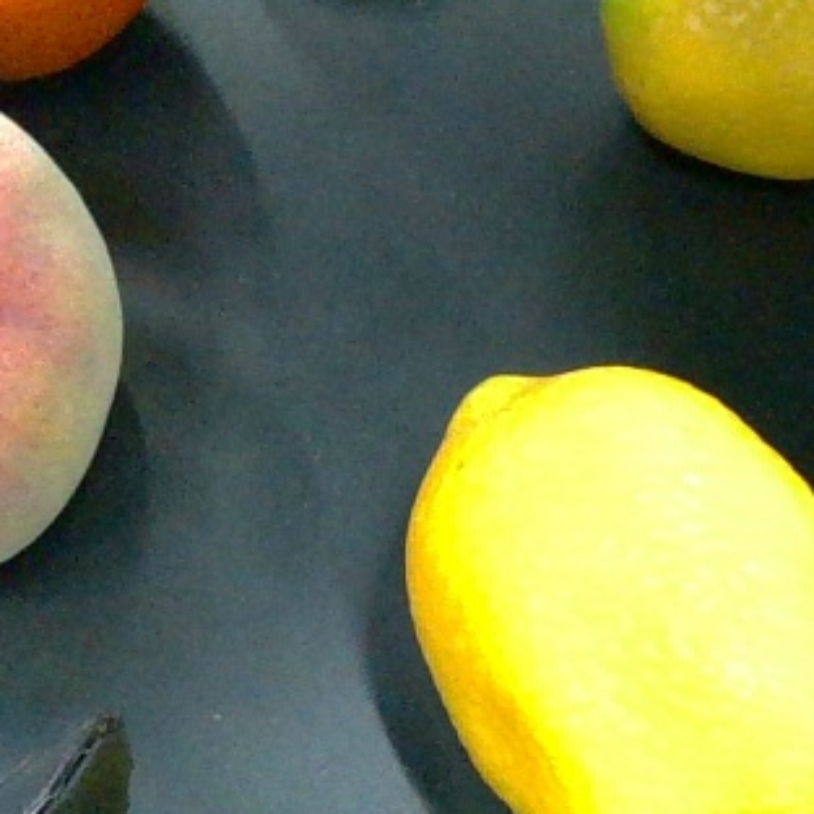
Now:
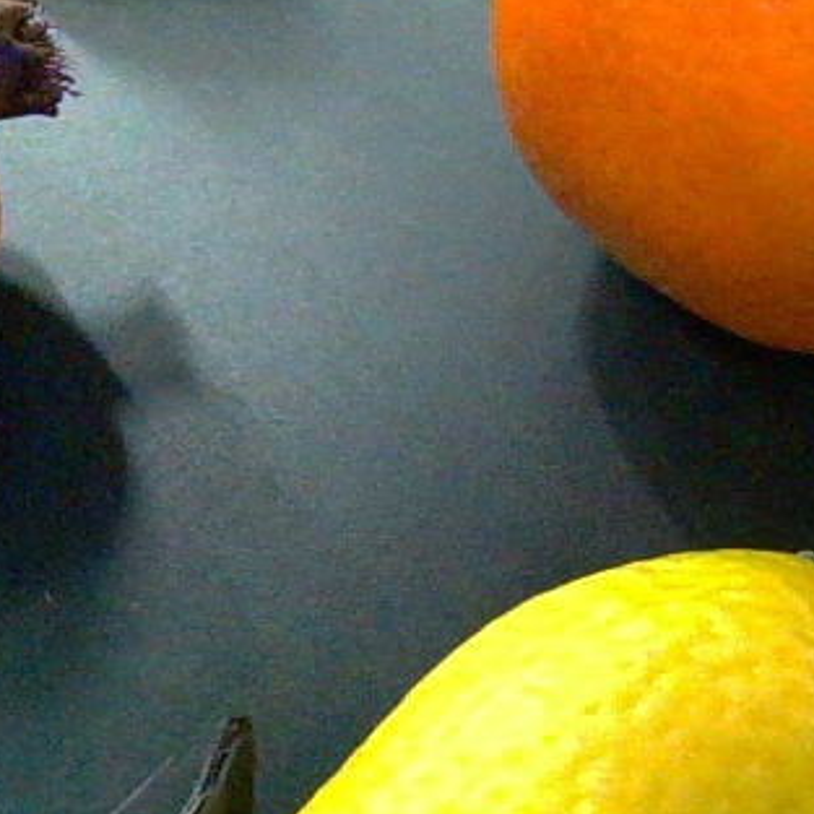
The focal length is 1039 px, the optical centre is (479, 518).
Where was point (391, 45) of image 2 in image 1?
out of view
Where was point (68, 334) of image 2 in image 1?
out of view
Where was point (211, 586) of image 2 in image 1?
out of view
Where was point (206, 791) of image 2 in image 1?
on the gripper
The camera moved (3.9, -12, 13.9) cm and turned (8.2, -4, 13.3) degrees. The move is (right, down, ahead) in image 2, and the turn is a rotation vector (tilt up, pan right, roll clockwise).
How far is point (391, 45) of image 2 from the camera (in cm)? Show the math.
Same point in image 1: out of view, so can't triangulate
Depth ~ 18.6 cm
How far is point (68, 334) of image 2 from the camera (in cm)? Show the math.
Same point in image 1: out of view, so can't triangulate
Depth ~ 15.7 cm
